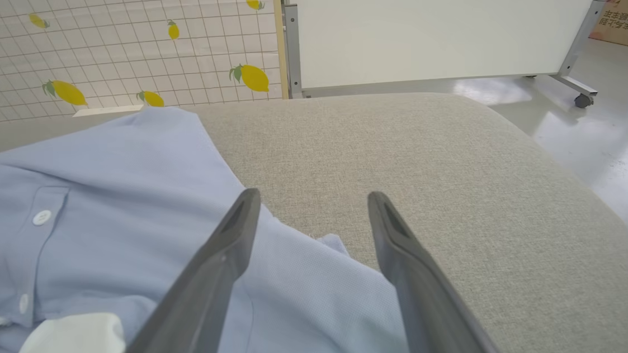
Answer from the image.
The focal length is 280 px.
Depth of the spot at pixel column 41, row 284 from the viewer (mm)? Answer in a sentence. The estimated depth of the spot at pixel column 41, row 284 from the camera is 159 millimeters.
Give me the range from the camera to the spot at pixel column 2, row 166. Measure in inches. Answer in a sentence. The camera is separated from the spot at pixel column 2, row 166 by 7.7 inches.
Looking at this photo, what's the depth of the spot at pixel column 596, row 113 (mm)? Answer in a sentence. The spot at pixel column 596, row 113 sits 1129 millimeters from the camera.
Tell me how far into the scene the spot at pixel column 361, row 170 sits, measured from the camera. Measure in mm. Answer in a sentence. In camera coordinates, the spot at pixel column 361, row 170 has a depth of 279 millimeters.
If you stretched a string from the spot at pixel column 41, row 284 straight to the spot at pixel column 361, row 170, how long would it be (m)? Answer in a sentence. The spot at pixel column 41, row 284 and the spot at pixel column 361, row 170 are 0.258 meters apart.
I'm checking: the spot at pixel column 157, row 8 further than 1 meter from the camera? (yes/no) no
